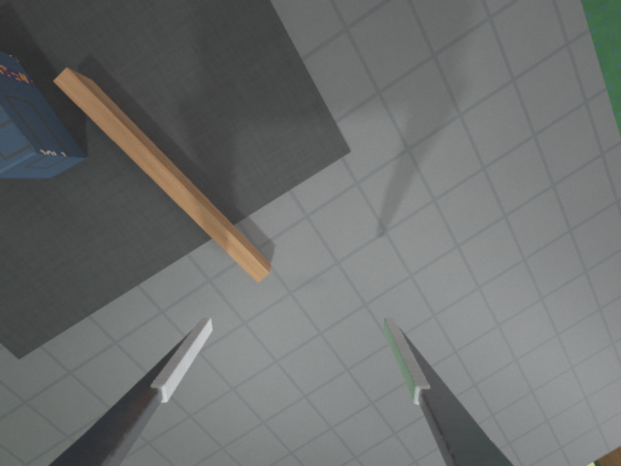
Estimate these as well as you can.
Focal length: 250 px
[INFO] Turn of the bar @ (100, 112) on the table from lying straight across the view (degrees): 49 degrees
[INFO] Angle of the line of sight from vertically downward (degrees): 13 degrees
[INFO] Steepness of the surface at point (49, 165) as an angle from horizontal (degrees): 90 degrees
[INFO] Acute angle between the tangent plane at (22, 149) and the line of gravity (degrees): 89 degrees
